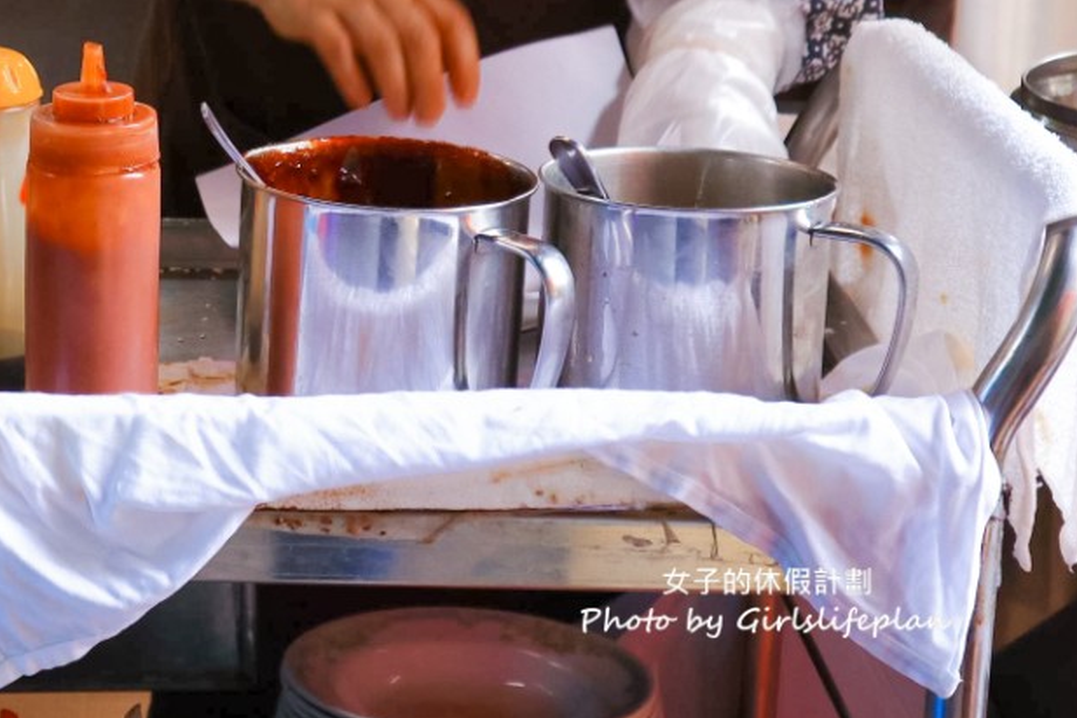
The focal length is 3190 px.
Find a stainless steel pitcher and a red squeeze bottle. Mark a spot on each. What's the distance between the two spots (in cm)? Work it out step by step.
Stainless steel pitcher: at (706, 273), depth ≈ 159.3 cm
Red squeeze bottle: at (93, 238), depth ≈ 161.9 cm
Offset across the image ≈ 30.7 cm
Depth offset = 161.9 − 159.3 = 2.6 cm
Distance = √(offset across the image² + depth offset²) = √(30.7² + 2.6²) = 30.8 cm
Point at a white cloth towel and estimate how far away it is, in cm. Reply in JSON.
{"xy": [206, 460], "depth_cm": 153.4}
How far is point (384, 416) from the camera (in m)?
1.545
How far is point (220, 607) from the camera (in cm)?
217.3
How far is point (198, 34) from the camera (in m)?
2.402
